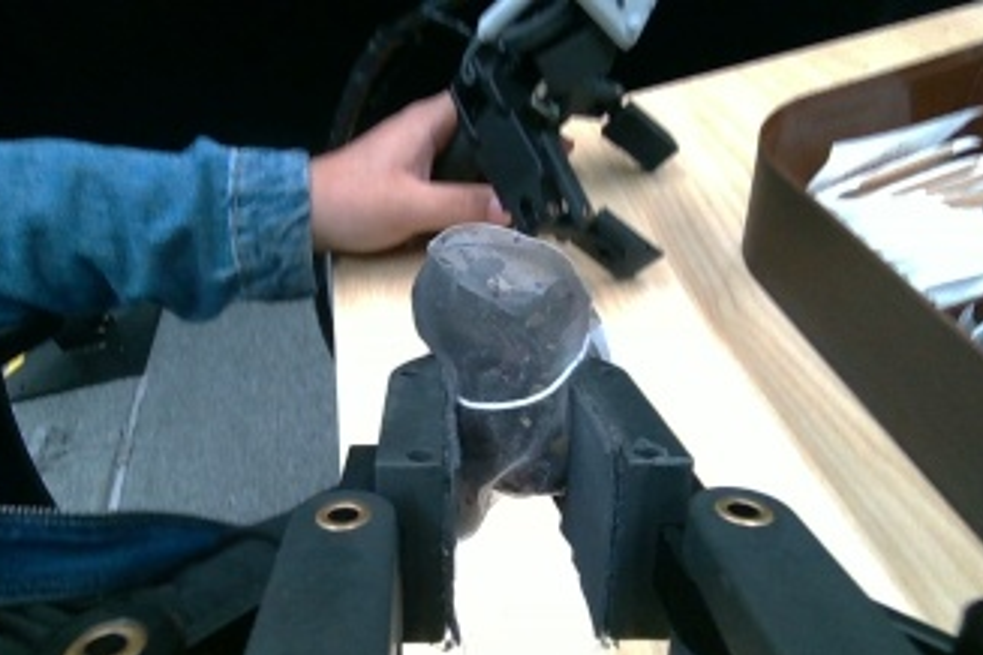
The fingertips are 14.4 cm off the work surface.
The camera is 23.2 cm above the work surface.
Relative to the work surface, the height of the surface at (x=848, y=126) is 4.6 cm.
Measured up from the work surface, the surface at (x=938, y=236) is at 5.4 cm.
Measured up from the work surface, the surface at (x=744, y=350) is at 0.0 cm.
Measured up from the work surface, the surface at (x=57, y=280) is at 5.7 cm.
